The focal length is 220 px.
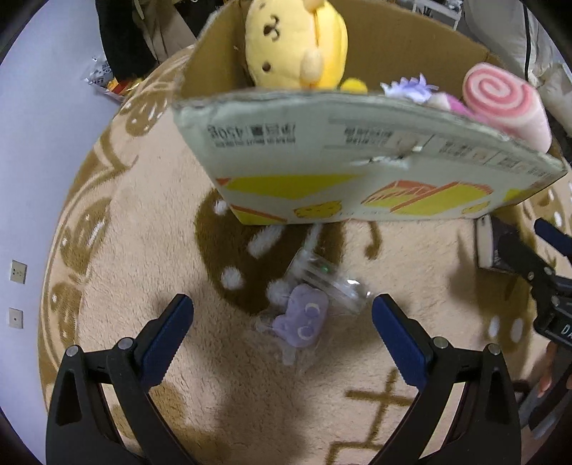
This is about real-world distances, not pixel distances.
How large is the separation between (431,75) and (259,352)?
0.944 feet

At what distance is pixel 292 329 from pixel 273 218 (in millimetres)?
73

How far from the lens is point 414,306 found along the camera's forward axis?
0.436 ft

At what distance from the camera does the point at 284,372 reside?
12.7 cm

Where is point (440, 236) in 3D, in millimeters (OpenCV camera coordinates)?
(128, 3, 145)

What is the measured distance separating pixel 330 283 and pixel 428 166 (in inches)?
3.82

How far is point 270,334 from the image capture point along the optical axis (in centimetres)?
13.4

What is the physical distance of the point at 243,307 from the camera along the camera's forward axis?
5.50 inches

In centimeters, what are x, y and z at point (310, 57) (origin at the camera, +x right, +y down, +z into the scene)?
(1.4, -8.9, 8.5)

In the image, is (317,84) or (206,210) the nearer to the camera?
(317,84)

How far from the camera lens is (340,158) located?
72 millimetres

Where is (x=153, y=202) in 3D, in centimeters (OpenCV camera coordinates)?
(-11.4, -2.7, 16.9)

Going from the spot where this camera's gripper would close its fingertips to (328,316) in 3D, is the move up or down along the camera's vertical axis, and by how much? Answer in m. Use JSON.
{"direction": "down", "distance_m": 0.020}

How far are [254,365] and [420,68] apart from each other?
0.289 metres

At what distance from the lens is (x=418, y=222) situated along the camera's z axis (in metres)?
0.151

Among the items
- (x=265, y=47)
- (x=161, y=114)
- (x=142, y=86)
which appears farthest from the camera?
(x=142, y=86)

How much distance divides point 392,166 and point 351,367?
0.127m

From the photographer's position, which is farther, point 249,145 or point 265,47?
point 265,47

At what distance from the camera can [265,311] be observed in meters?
0.139

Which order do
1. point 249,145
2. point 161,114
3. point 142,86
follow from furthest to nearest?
point 142,86 > point 161,114 > point 249,145

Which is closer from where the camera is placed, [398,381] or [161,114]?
[398,381]

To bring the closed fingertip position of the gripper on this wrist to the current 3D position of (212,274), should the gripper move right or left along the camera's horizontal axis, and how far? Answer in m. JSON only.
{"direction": "left", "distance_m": 0.048}

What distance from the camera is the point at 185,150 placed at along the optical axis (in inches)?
7.20

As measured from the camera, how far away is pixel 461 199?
104 millimetres

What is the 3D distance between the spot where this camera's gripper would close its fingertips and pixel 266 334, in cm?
3.3

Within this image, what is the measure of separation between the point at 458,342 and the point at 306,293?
138 mm

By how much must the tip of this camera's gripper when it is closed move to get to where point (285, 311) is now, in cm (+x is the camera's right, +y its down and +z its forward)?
(0.2, 1.6, 0.8)
